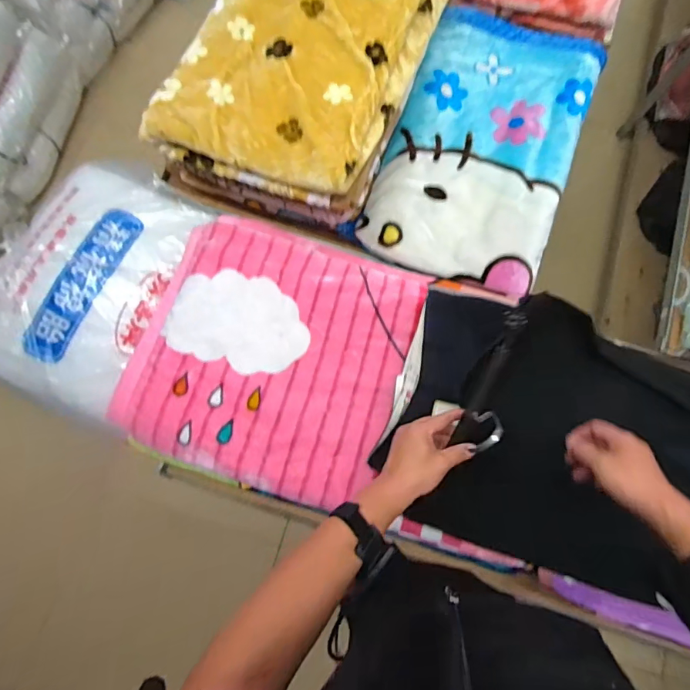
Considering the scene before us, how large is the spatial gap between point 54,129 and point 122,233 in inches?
34.92

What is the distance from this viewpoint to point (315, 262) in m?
0.94

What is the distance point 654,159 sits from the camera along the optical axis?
4.404 feet

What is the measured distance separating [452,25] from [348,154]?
0.52m

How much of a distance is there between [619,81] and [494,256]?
1193mm

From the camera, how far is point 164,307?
37.22 inches

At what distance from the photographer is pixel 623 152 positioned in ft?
4.73

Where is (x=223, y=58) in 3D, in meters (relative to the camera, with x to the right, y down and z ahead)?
(-0.252, -0.608, 0.924)

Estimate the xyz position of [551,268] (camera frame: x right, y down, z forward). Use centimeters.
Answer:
(79.5, -29.6, 163.6)

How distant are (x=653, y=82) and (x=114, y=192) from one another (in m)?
1.71

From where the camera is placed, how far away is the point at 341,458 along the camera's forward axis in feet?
2.88

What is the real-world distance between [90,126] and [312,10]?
1.16 meters

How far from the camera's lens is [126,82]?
1729 mm

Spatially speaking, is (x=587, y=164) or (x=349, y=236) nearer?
(x=349, y=236)

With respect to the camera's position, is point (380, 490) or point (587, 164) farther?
point (587, 164)

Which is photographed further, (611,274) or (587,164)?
(587,164)

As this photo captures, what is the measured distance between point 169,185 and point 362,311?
0.57 metres

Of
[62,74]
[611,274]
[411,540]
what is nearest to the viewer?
[411,540]

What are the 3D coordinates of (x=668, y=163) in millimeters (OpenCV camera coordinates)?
(1031, -581, 1307)

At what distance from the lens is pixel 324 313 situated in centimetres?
92.6

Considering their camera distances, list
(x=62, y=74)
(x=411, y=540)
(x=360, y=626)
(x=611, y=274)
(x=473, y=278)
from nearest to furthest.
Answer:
(x=360, y=626) < (x=411, y=540) < (x=473, y=278) < (x=611, y=274) < (x=62, y=74)

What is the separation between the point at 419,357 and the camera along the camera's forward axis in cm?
76.2

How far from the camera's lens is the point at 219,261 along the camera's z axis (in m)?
0.94
